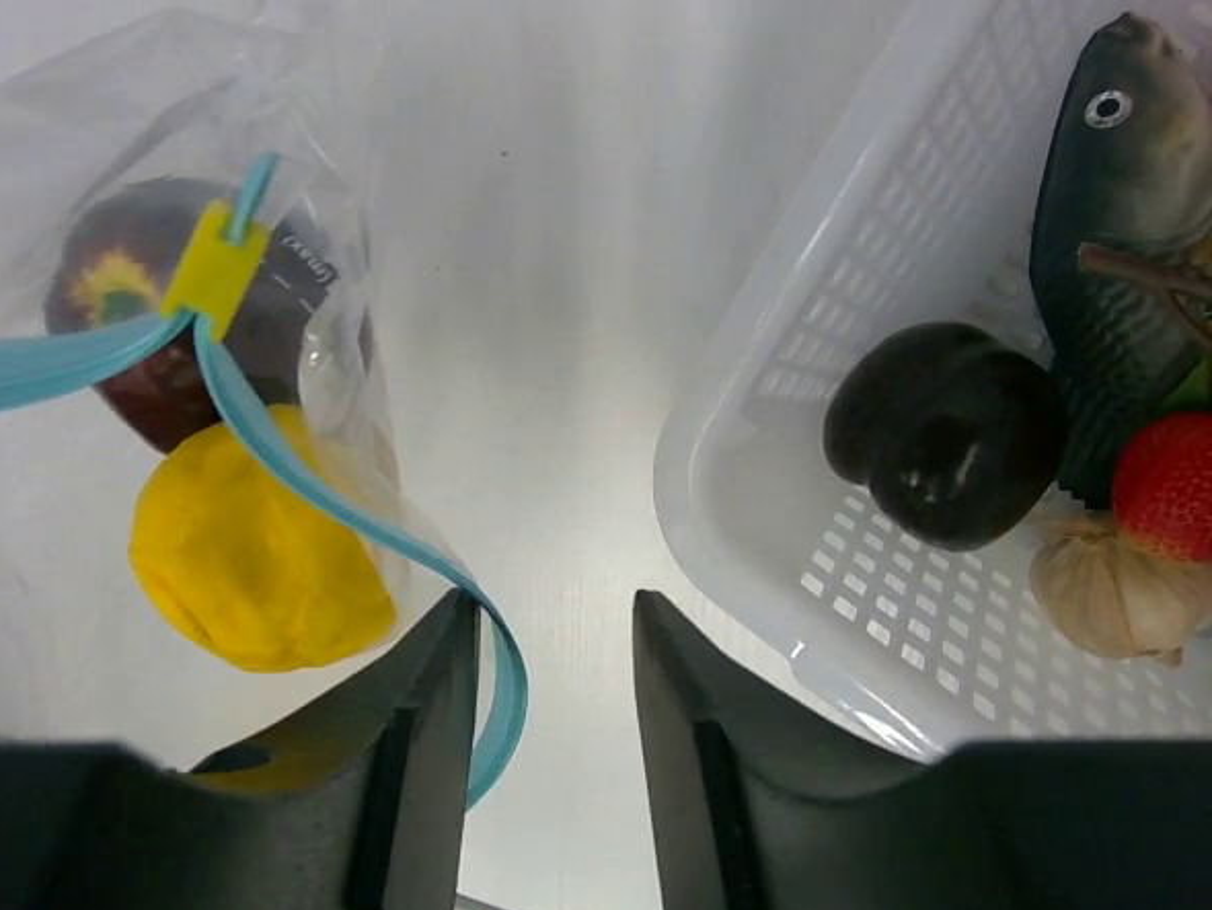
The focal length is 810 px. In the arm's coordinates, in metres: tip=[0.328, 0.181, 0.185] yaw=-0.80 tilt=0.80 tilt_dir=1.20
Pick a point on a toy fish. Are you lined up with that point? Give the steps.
Toy fish: at (1126, 179)
Going straight down, the gripper lands at: (662, 535)
Offset right in the picture ≈ 0.107 m
Offset up in the picture ≈ 0.090 m
Picture right, in the arm's axes = (cos(yaw), sin(yaw)) = (cos(-0.80), sin(-0.80)) = (0.697, -0.717)
Picture up, in the arm's axes = (-sin(yaw), cos(yaw)) = (0.717, 0.697)
Move = offset right · picture right + offset up · picture up = 0.107 · (0.697, -0.717) + 0.090 · (0.717, 0.697) = (0.139, -0.014) m
Target = tip + move = (0.328, 0.181) + (0.139, -0.014) = (0.467, 0.167) m
Distance to move = √(0.139² + (-0.014)²) = 0.140 m
Lined up (within 0.02 m)? 0.140 ≥ 0.02, so no
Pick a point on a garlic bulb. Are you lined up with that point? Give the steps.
Garlic bulb: at (1118, 600)
Going straight down, the gripper lands at: (662, 535)
Offset right in the picture ≈ 0.113 m
Offset up in the picture ≈ -0.021 m
Picture right, in the arm's axes = (cos(yaw), sin(yaw)) = (cos(-0.80), sin(-0.80)) = (0.697, -0.717)
Picture up, in the arm's axes = (-sin(yaw), cos(yaw)) = (0.717, 0.697)
Move = offset right · picture right + offset up · picture up = 0.113 · (0.697, -0.717) + (-0.021) · (0.717, 0.697) = (0.064, -0.096) m
Target = tip + move = (0.328, 0.181) + (0.064, -0.096) = (0.392, 0.085) m
Distance to move = √(0.064² + (-0.096)²) = 0.115 m
Lined up (within 0.02 m)? 0.115 ≥ 0.02, so no
